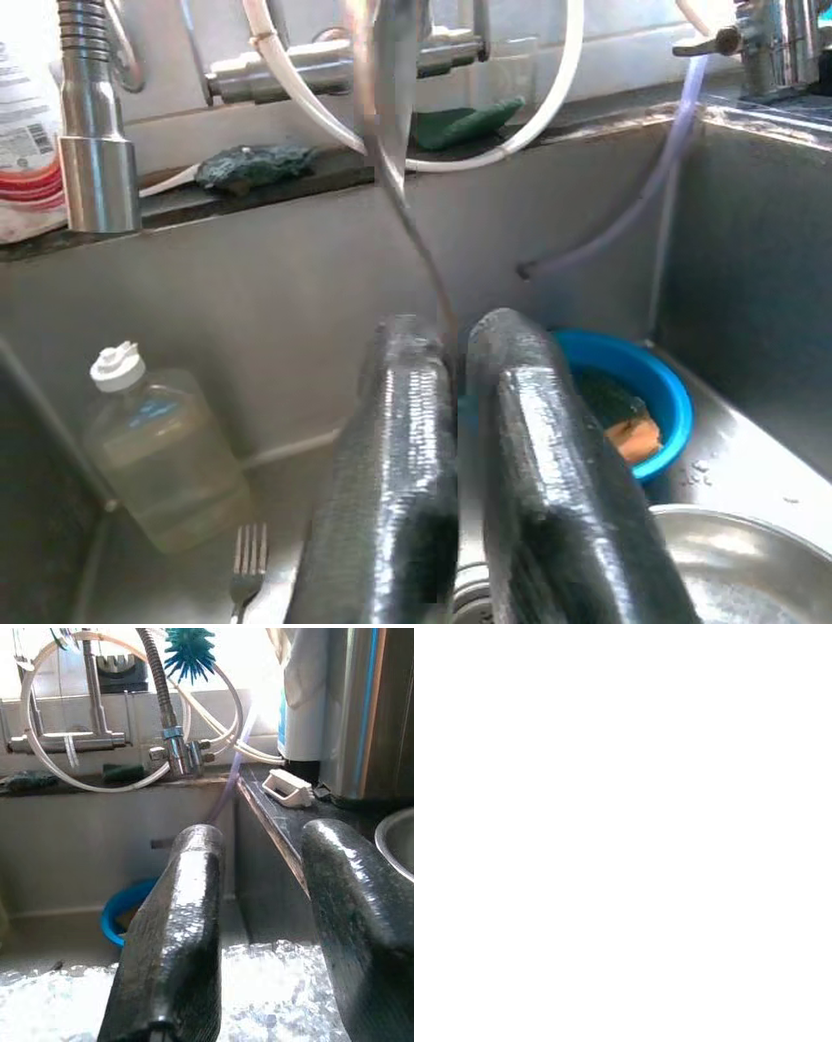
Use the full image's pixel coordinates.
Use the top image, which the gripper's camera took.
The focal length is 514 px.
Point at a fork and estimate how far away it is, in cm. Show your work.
Position in the image: (247, 572)
Edge pixels: (233, 571), (265, 575)
Size in the image = √((265 − 233)² + (575 − 571)²) = 32 px
True size ≈ 2.2 cm
Distance from the camera = focal length × true size ÷ size in the image = 514 × 2.2 ÷ 32 = 35.3 cm
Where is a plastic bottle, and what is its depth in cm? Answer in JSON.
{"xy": [156, 441], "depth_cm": 32.1}
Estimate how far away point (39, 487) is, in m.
0.33
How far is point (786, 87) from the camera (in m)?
0.22
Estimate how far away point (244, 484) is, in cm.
38.6
